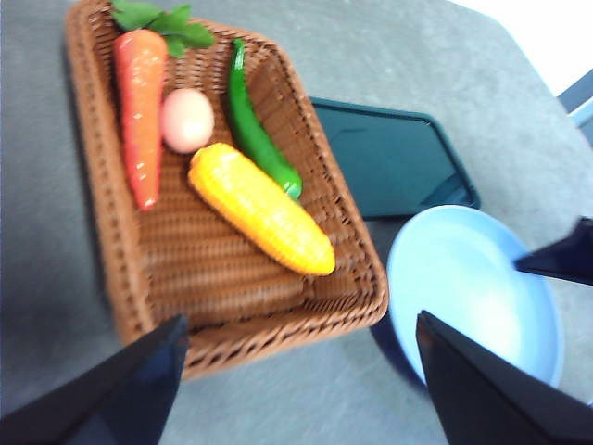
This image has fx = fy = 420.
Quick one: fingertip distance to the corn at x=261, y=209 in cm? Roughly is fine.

20 cm

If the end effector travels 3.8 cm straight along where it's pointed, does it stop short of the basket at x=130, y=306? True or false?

true

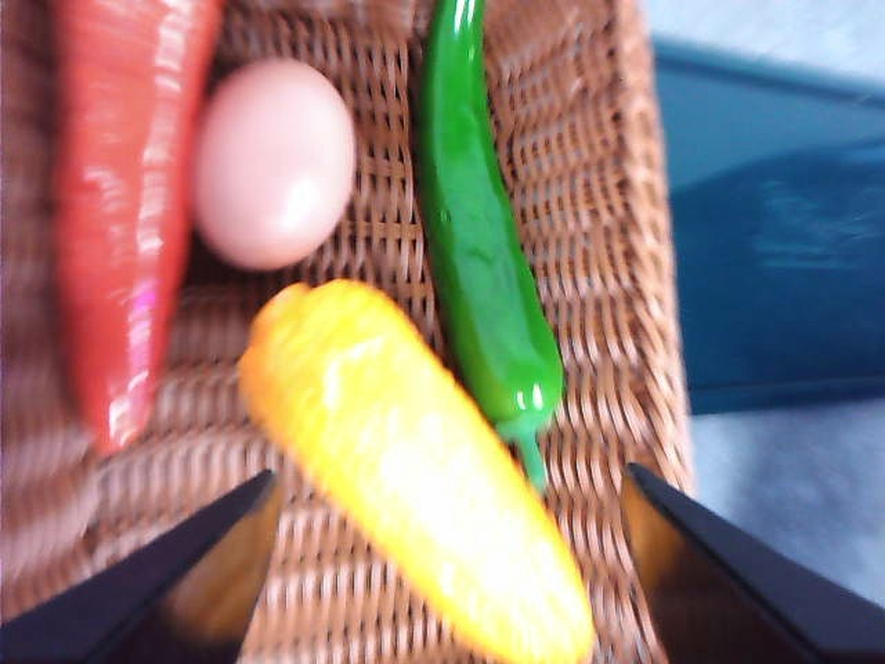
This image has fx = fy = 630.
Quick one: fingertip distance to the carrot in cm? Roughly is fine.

10 cm

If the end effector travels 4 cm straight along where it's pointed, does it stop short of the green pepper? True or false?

true

